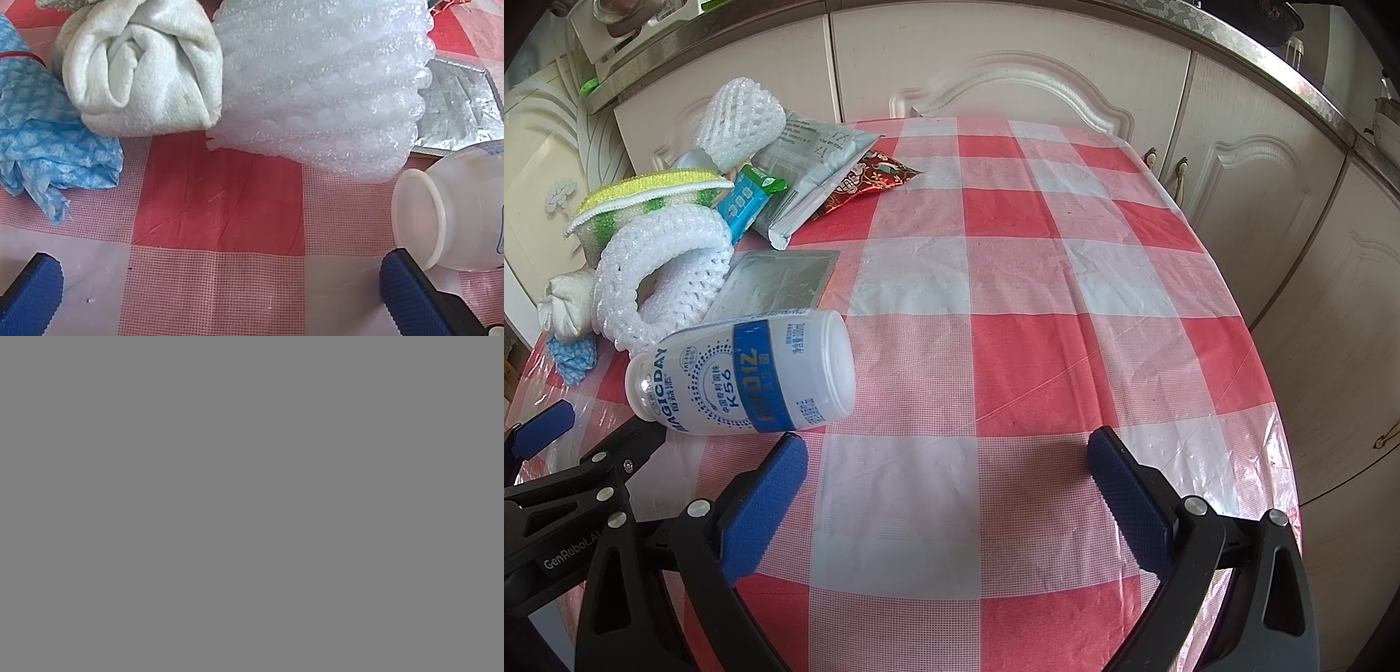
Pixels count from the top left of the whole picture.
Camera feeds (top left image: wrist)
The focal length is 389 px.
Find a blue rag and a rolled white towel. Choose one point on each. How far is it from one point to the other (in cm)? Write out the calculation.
Blue rag: pixel (20, 110), depth ≈ 10.2 cm
Rolled white towel: pixel (147, 59), depth ≈ 8.2 cm
Offset across the image ≈ 4.4 cm
Depth offset = 10.2 − 8.2 = 2.0 cm
Straight-line distance = √(offset across the image² + depth offset²) = √(4.4² + 2.0²) = 4.8 cm
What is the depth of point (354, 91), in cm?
9.3
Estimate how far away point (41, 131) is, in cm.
10.2
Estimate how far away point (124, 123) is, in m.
0.089
